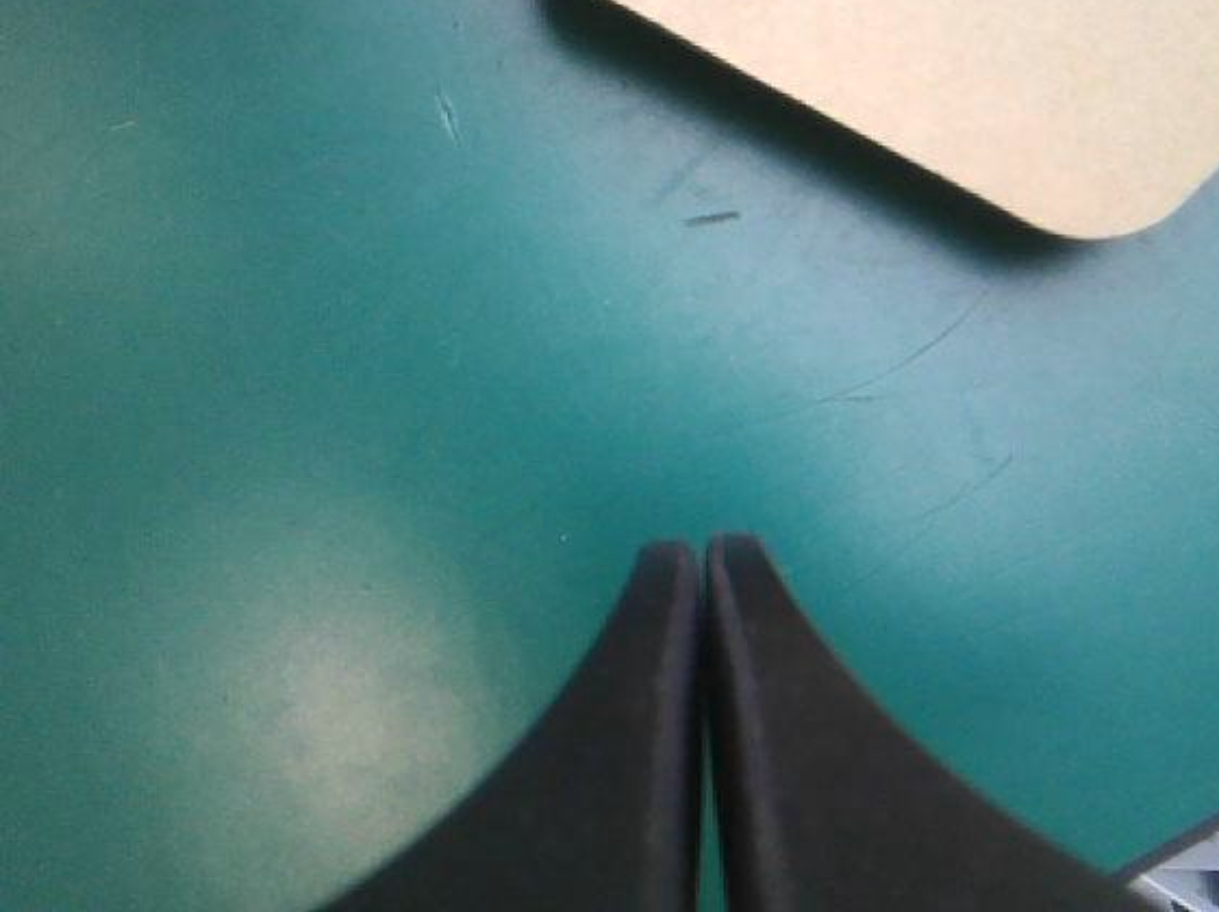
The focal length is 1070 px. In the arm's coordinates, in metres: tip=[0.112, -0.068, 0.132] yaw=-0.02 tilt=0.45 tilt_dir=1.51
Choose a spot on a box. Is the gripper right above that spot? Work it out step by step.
Box: pixel (935, 22)
Going straight down, the gripper lands at: (690, 553)
Error right in the image ≈ 0.044 m
Error up in the image ≈ 0.090 m
Image right, in the arm's axes = (cos(yaw), sin(yaw)) = (cos(-0.02), sin(-0.02)) = (1.000, -0.020)
Image up, in the arm's axes = (-sin(yaw), cos(yaw)) = (0.020, 1.000)
Move = error right · image right + error up · image up = 0.044 · (1.000, -0.020) + 0.090 · (0.020, 1.000) = (0.046, 0.089) m
New position = tip + move = (0.112, -0.068) + (0.046, 0.089) = (0.158, 0.021) m
Distance to move = √(0.046² + 0.089²) = 0.100 m
Lined up (within 0.02 m)? 0.100 ≥ 0.02, so no
